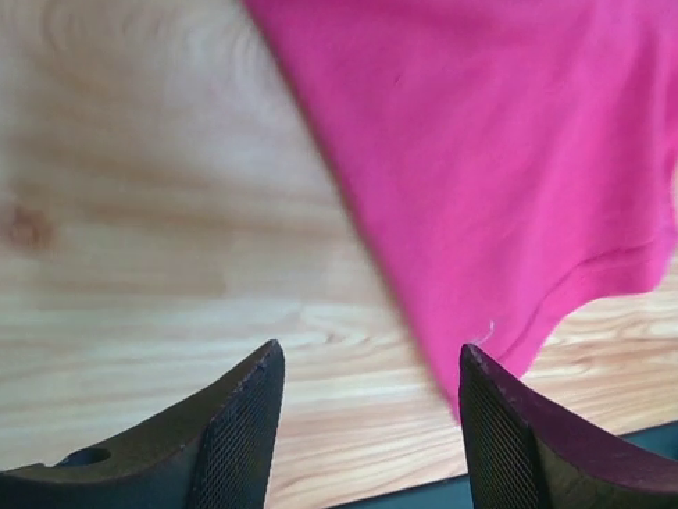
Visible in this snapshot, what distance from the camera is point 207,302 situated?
16.4 cm

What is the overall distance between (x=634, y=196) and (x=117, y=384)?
0.21 meters

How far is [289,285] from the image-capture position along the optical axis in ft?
0.58

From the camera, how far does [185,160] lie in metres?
0.15

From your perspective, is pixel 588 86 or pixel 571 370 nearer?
pixel 588 86

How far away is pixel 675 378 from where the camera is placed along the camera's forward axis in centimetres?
33.3

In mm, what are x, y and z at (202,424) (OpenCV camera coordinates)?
(-22, 28, 89)

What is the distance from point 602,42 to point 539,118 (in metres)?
0.04

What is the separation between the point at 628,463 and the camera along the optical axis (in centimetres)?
6.9

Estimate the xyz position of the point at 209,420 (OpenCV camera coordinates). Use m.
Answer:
(-0.022, 0.028, 0.091)

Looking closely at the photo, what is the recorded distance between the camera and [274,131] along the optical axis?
6.16 inches

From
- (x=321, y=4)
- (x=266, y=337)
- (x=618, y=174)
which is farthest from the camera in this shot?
(x=618, y=174)

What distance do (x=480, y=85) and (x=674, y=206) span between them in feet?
0.42

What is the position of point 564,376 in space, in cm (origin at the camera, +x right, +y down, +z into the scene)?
(11.6, 6.3, 26.9)

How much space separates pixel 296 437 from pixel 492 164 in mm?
123

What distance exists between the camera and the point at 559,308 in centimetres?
24.1

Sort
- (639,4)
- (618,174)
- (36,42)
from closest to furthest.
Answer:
(36,42) < (639,4) < (618,174)

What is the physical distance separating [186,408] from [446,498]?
198mm

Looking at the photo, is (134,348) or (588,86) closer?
(134,348)

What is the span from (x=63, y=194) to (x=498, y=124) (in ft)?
0.45

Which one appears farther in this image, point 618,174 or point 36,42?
point 618,174

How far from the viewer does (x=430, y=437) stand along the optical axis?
23.5 centimetres

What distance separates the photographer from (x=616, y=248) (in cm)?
23.3
